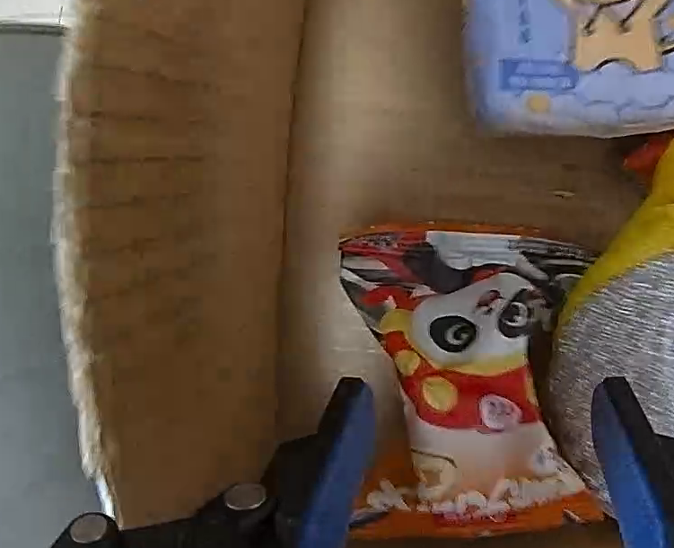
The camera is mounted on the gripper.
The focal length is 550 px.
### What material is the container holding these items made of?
Cardboard

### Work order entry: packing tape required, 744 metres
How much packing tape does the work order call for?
744 metres

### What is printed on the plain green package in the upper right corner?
The package in the upper right corner is not plain green; it is light blue with a cartoon design.

### Tell which is farther away: the orange pack at (466, 399) or the box at (188, 137). Use a full sentence.
Of the orange pack at (466, 399) and the box at (188, 137), the more distant from the viewpoint is the orange pack.

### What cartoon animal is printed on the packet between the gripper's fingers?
A cartoon panda is printed on the packet.

### What's the z-distance of point (645, 380) from the camera, in m? Use a full sentence.
Judging by eye, point (645, 380) is 0.127 meters from the camera.

### How long would a straight line from the box at (188, 137) to the orange pack at (466, 399) be, in m? Use a full sentence.
The real-world distance between the box at (188, 137) and the orange pack at (466, 399) is approximately 0.092 meters.

